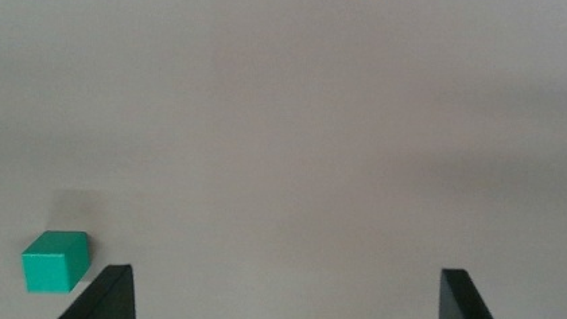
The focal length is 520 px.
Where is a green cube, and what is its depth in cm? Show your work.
Location: (55, 261)
Opposite edges: (55, 232), (55, 291)
Size in pixels = 291 - 232 = 59 px
True size ~ 6.5 cm
Distance = focal length * true size / size in pixels = 520 * 6.5 / 59 = 57.3 cm
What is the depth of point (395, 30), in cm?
55.1
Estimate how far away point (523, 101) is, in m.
0.571
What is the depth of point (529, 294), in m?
0.631
